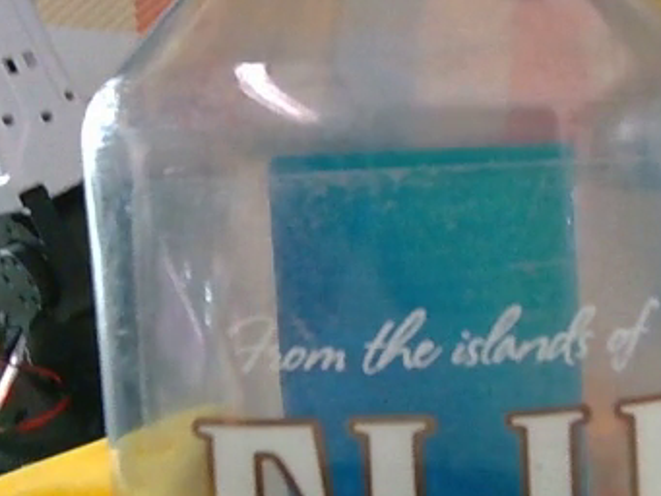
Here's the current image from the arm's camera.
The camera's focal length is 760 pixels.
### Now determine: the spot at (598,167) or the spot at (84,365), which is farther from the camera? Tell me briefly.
The spot at (84,365) is further.

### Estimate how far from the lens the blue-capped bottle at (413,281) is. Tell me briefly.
Roughly 1.9 inches from the viewpoint.

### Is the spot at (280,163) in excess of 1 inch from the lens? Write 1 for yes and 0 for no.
1

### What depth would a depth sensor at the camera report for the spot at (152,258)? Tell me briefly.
I'd estimate 2.2 inches.

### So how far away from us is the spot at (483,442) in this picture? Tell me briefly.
Approximately 1.9 inches.

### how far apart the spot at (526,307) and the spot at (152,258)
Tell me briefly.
approx 1.0 inches

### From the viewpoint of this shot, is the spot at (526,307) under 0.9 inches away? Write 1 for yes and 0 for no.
0

